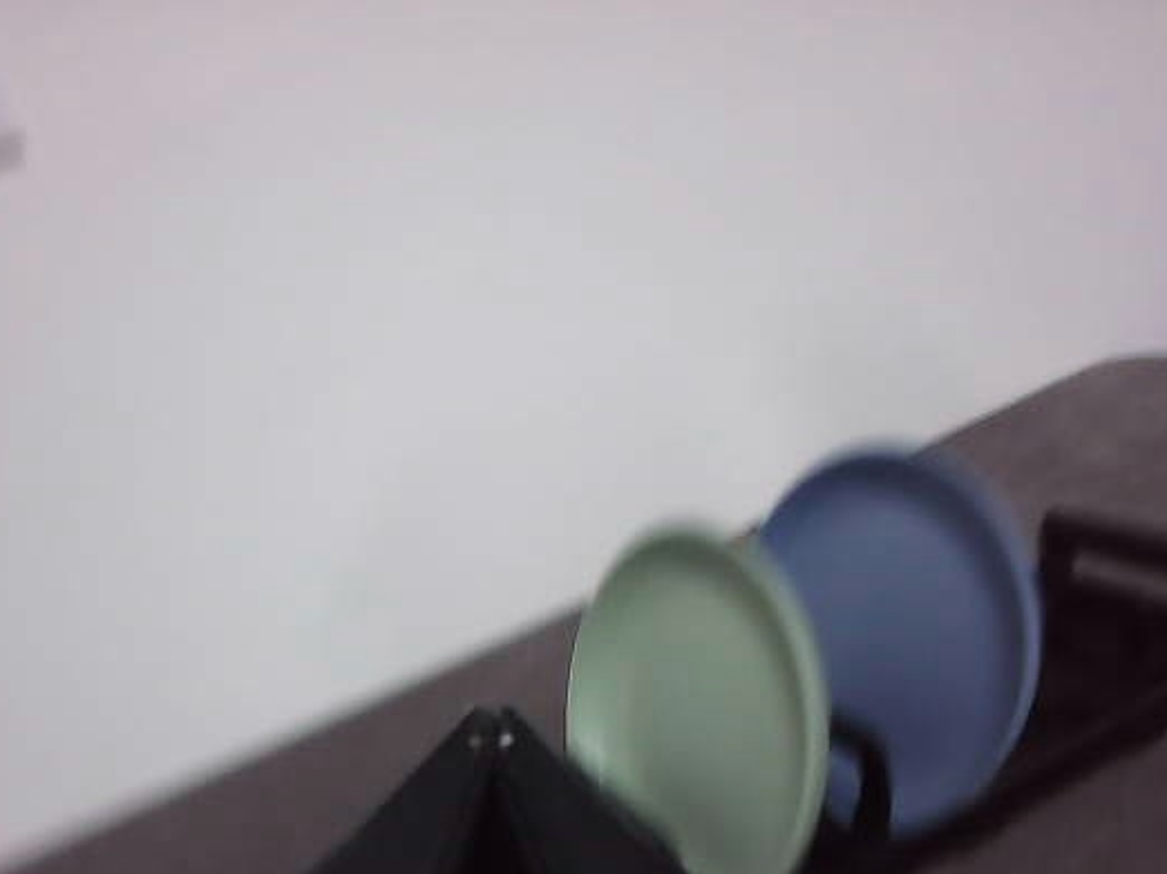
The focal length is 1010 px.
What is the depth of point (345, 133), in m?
0.726
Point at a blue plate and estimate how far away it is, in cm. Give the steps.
Location: (904, 557)
Endpoints: (854, 455), (993, 775)
Size in pixels = √((993 - 854)² + (775 - 455)²) = 349 px
Real size ≈ 17.5 cm
Distance from the camera = focal length · real size / size in pixels = 1010 · 17.5 / 349 = 50.6 cm
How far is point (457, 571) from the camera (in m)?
0.829
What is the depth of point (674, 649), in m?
0.526
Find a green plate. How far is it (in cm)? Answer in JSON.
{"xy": [694, 680], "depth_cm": 51.0}
